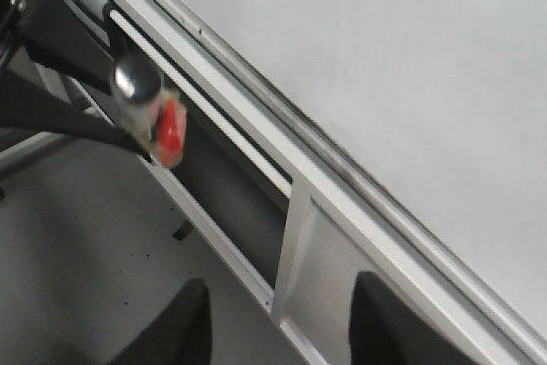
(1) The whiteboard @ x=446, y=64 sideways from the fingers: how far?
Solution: right: 7.0 cm
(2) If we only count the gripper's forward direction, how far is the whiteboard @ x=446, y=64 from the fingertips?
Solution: 11.4 cm
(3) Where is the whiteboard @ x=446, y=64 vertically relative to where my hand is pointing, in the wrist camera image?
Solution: up: 4.3 cm
